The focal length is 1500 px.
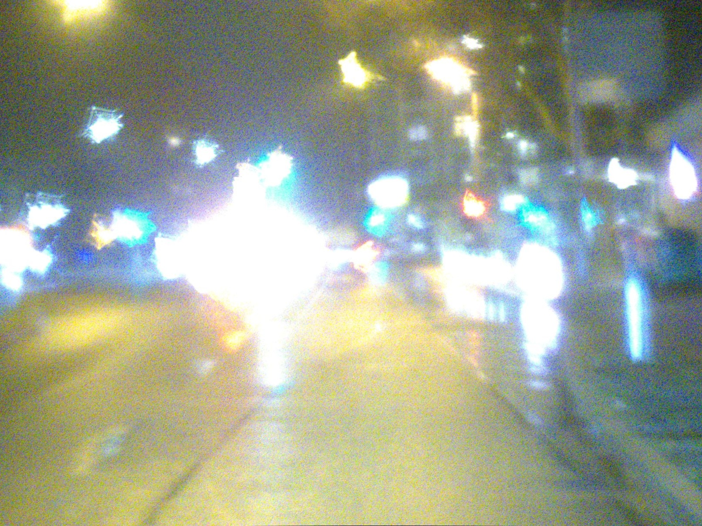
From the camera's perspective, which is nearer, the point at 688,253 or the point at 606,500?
the point at 606,500

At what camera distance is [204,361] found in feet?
60.3

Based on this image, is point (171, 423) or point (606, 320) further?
point (606, 320)

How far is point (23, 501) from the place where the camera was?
8593mm

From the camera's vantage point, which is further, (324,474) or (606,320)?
(606,320)

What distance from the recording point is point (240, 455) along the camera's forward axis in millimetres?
10346

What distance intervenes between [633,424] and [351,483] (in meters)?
3.20

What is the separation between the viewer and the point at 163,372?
16963 mm

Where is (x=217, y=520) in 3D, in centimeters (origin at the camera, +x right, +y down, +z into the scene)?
(-71, 136, 799)

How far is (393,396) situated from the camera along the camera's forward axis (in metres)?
14.0

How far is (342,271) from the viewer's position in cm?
4885

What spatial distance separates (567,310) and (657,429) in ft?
73.9

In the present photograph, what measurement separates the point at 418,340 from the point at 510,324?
639 inches

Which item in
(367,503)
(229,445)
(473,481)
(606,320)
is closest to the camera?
(367,503)

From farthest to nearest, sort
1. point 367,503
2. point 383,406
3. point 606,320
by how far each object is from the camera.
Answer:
point 606,320, point 383,406, point 367,503

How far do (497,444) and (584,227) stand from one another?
22550 mm

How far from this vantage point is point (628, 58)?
16.6 m

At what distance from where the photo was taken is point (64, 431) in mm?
11905

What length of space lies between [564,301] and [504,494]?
24704 mm

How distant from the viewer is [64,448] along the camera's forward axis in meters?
10.9

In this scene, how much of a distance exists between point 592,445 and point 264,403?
369 cm

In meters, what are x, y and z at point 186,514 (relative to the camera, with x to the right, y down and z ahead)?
(-0.88, 1.34, 8.07)

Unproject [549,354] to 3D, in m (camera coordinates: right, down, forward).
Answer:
(4.65, 2.13, 35.19)
